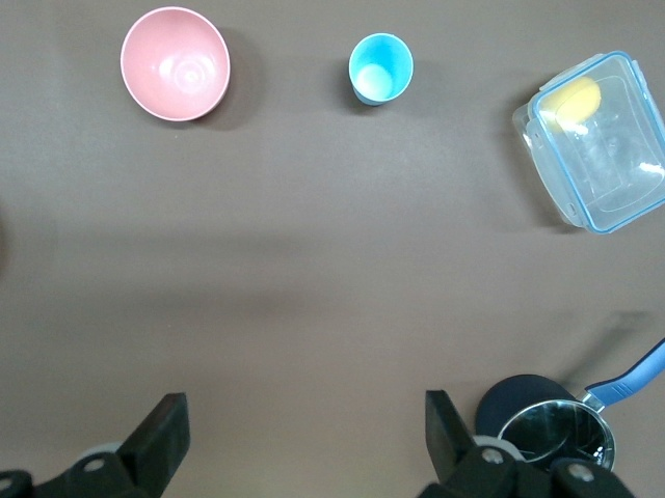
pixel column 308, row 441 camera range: 63.6 cm
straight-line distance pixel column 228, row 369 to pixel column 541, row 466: 49.6 cm
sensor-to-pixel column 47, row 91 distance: 55.4 cm
